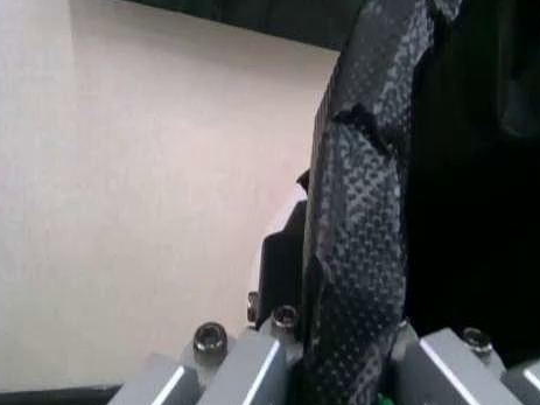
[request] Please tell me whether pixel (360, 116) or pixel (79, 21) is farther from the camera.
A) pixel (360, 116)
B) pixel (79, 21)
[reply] B
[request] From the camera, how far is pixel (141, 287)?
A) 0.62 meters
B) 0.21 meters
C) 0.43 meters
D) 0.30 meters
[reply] C
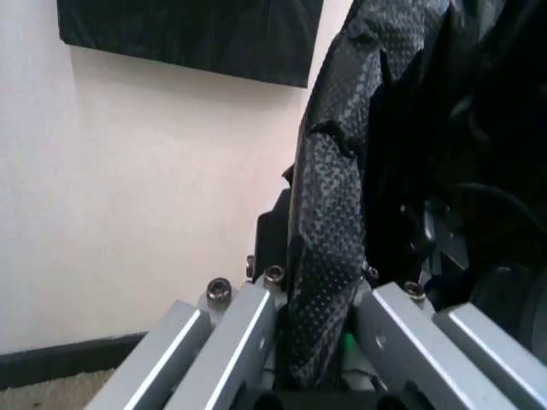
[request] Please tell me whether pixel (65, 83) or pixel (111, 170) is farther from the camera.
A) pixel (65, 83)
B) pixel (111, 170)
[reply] B
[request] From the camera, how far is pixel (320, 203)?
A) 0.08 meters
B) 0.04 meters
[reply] A
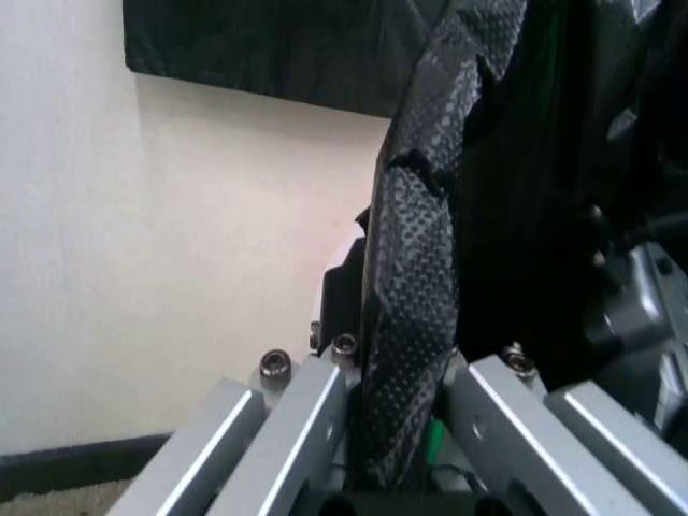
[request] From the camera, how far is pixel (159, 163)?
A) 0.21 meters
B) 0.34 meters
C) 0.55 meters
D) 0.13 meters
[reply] B
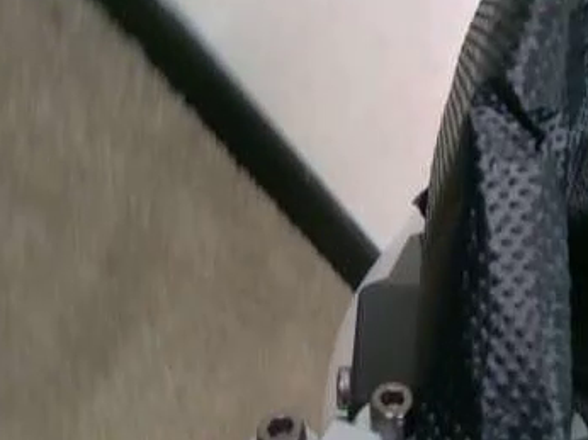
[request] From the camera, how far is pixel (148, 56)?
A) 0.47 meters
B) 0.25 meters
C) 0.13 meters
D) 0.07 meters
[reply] A
